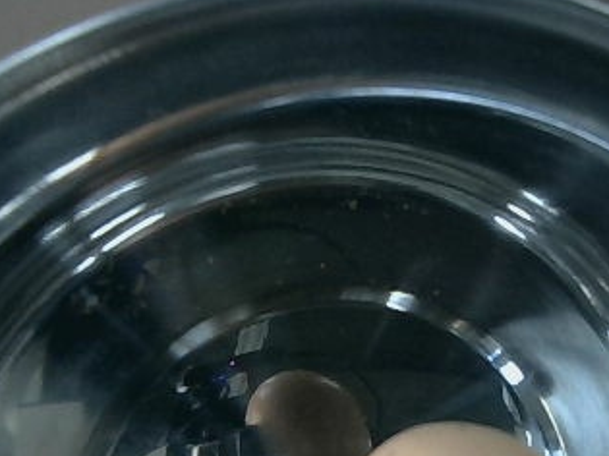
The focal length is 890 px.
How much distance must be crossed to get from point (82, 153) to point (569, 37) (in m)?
0.090

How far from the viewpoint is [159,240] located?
0.686ft

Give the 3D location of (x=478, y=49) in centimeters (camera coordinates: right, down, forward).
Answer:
(3.2, -3.3, 16.7)

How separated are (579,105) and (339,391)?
0.363 ft

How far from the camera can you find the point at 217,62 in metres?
0.162

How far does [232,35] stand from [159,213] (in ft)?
0.180

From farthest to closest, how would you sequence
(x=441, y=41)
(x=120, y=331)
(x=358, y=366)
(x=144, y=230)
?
(x=358, y=366), (x=120, y=331), (x=144, y=230), (x=441, y=41)

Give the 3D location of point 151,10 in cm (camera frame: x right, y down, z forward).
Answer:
(-2.5, -3.5, 15.4)

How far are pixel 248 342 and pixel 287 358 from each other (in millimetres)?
11

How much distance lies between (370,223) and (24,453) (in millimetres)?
100

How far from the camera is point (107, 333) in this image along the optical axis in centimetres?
22.2

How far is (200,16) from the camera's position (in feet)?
0.513

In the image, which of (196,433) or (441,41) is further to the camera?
(196,433)

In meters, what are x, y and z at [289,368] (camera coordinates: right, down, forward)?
(-0.004, 0.038, 0.246)

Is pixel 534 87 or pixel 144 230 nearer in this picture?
pixel 534 87

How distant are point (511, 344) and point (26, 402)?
0.127 metres

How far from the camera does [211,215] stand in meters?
0.212

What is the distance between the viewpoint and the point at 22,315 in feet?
0.646

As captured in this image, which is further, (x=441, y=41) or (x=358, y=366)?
(x=358, y=366)

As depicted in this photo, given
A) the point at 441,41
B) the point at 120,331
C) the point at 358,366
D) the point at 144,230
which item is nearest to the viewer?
the point at 441,41

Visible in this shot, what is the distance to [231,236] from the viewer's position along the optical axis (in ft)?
0.728

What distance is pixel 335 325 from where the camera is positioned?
0.813 feet

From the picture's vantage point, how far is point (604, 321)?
0.228 m
